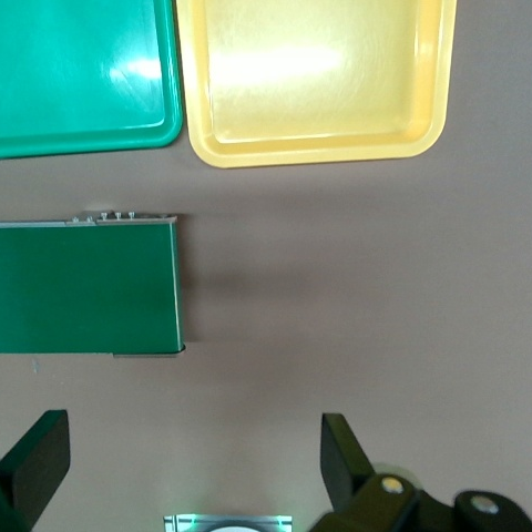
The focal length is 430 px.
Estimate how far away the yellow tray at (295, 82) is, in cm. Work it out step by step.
Actual span ≈ 26.8 cm
Edges: (185, 83), (448, 83)
Apparent span = 448 - 185 = 263 px
Depth = focal length · actual span / apparent span = 430 · 26.8 / 263 = 43.8 cm
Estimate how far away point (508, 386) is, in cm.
56.5
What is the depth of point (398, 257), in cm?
51.5
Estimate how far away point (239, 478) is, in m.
0.634
